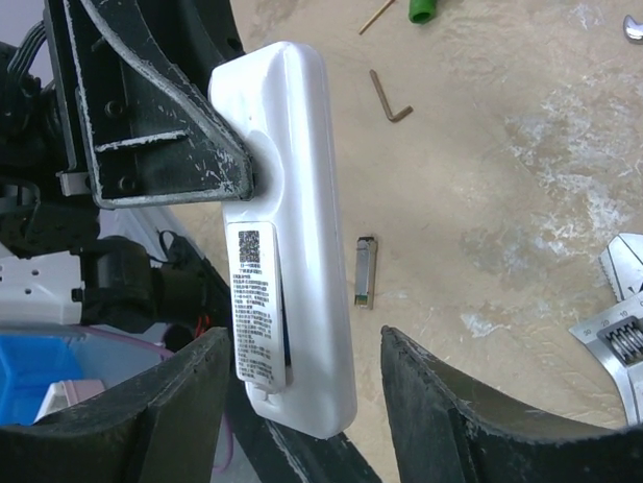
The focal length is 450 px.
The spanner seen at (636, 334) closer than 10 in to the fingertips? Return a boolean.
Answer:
True
